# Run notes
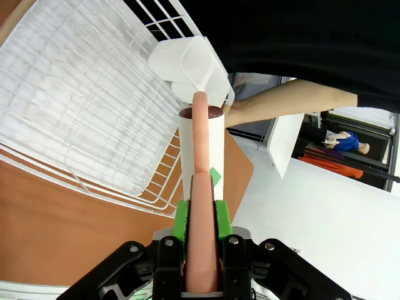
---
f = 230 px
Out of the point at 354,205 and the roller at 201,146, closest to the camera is the roller at 201,146.
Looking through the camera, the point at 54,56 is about two hundred ninety millimetres away.
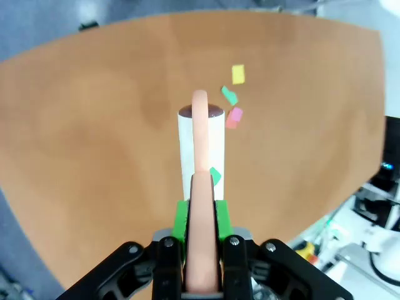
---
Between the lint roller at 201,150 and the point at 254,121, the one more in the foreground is the lint roller at 201,150.
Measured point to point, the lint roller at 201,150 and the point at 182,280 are eighty-three millimetres apart.
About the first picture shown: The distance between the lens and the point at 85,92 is three hundred fifty-five millimetres.
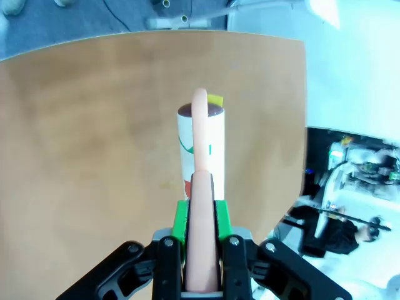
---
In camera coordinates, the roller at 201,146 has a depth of one hundred fifty millimetres.
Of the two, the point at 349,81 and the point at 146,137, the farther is the point at 349,81.
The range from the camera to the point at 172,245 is ninety-nine millimetres.
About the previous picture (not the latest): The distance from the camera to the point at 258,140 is four hundred thirty-seven millimetres.
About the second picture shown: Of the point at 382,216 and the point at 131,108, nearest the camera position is the point at 131,108.
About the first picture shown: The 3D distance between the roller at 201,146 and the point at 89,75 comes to three hundred eleven millimetres.
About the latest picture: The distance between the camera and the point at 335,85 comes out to one thousand one hundred seven millimetres.
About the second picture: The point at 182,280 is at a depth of eighty-seven millimetres.
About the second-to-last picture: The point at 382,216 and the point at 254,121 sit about two thousand three hundred eighty-eight millimetres from each other.
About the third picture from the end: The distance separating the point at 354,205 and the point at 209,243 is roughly one thousand six hundred sixty-seven millimetres.
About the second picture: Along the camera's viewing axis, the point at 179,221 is one hundred twenty-one millimetres out.
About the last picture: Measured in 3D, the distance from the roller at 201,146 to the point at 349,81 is one thousand two hundred eighty-six millimetres.
